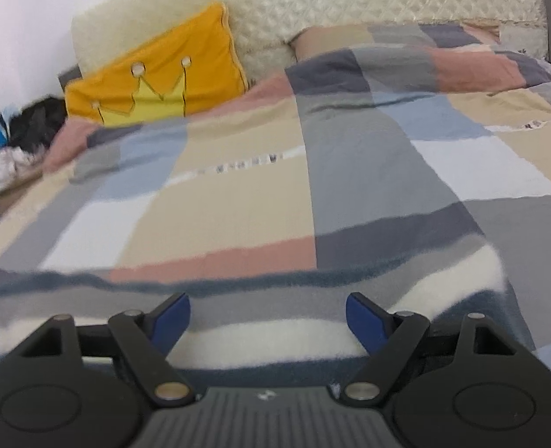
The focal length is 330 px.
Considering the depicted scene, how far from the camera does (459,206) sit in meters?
0.304

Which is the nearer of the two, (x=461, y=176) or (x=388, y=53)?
(x=461, y=176)

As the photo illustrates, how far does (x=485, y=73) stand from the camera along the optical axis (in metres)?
0.563

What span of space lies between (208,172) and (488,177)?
40.8 centimetres

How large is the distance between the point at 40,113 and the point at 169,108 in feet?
2.208

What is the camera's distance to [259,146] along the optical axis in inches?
21.49

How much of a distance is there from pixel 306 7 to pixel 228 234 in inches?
33.25

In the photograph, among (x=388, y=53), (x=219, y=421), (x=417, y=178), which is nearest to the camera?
(x=219, y=421)

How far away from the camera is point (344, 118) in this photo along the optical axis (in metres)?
0.572

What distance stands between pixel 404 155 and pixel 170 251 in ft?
1.075

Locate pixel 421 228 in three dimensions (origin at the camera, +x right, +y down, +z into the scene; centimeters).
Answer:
(14.0, 0.4, 29.1)

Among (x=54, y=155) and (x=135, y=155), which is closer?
(x=135, y=155)

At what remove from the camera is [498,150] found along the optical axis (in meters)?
0.391

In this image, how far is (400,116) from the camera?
54.5cm

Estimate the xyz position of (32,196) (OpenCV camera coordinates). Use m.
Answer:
(-0.639, -0.072, 0.683)

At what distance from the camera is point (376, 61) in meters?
0.628

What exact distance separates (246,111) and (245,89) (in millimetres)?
262

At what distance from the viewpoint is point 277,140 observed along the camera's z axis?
1.788ft

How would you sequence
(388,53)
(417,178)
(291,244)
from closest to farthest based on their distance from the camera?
(291,244) → (417,178) → (388,53)

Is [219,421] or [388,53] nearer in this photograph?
[219,421]

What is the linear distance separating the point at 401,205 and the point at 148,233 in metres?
0.303

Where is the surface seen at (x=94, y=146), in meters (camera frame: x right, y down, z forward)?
(-0.476, -0.205, 0.747)

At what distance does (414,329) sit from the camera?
0.083 metres
